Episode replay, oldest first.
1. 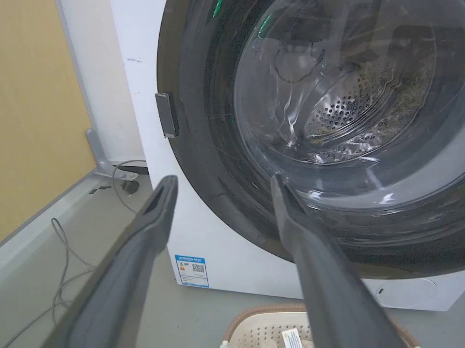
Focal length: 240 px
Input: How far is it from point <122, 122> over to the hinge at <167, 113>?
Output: 31.3in
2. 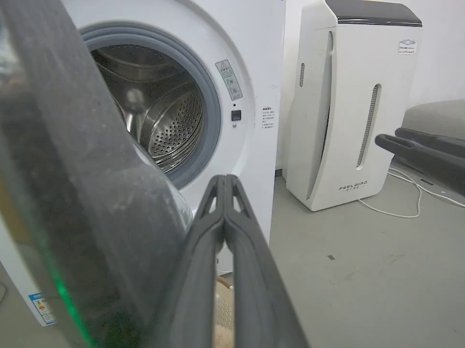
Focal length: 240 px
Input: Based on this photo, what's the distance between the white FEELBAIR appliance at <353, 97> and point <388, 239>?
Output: 20.4in
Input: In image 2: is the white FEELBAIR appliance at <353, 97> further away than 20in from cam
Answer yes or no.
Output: Yes
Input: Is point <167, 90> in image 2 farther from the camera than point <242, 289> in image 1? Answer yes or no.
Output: Yes
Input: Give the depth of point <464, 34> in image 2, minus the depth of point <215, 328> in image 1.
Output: 25.3in
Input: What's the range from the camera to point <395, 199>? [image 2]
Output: 41.7in
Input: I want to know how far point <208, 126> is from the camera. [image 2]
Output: 19.5in
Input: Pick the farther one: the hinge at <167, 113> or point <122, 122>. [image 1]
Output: Point <122, 122>
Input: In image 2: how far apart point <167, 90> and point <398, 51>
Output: 30.2in
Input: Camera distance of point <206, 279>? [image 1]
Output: 21.6in
